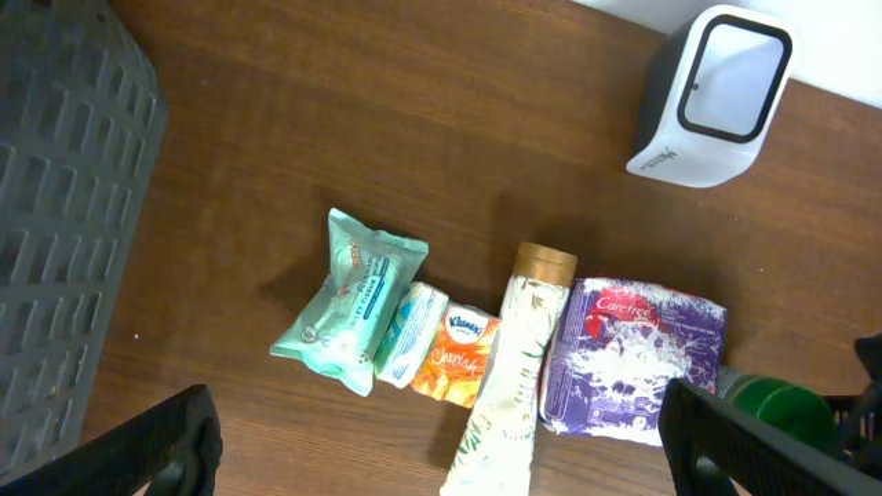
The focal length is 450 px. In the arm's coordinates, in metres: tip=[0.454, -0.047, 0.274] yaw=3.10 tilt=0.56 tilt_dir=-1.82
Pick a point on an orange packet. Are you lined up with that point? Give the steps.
Orange packet: at (448, 378)
Going straight down, the gripper lands at: (398, 324)
Gap right in the picture ≈ 0.039 m
Gap up in the picture ≈ -0.042 m
Picture right, in the arm's axes = (cos(yaw), sin(yaw)) = (cos(3.10), sin(3.10)) = (-0.999, 0.042)
Picture up, in the arm's axes = (-sin(yaw), cos(yaw)) = (-0.042, -0.999)
Move = gap right · picture right + gap up · picture up = 0.039 · (-0.999, 0.042) + (-0.042) · (-0.042, -0.999) = (-0.037, 0.044) m
Goal = tip + move = (0.454, -0.047) + (-0.037, 0.044) = (0.417, -0.003) m
Length of the move = √((-0.037)² + 0.044²) = 0.057 m
Lined up (within 0.02 m)? 0.057 ≥ 0.02, so no
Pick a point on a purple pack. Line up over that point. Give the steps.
Purple pack: at (641, 331)
Going straight down, the gripper lands at: (398, 324)
Gap right in the picture ≈ 0.180 m
Gap up in the picture ≈ -0.005 m
Picture right, in the arm's axes = (cos(yaw), sin(yaw)) = (cos(3.10), sin(3.10)) = (-0.999, 0.042)
Picture up, in the arm's axes = (-sin(yaw), cos(yaw)) = (-0.042, -0.999)
Move = gap right · picture right + gap up · picture up = 0.180 · (-0.999, 0.042) + (-0.005) · (-0.042, -0.999) = (-0.180, 0.013) m
Goal = tip + move = (0.454, -0.047) + (-0.180, 0.013) = (0.274, -0.034) m
Length of the move = √((-0.180)² + 0.013²) = 0.180 m
Lined up before moving (within 0.02 m)? 0.180 ≥ 0.02, so no
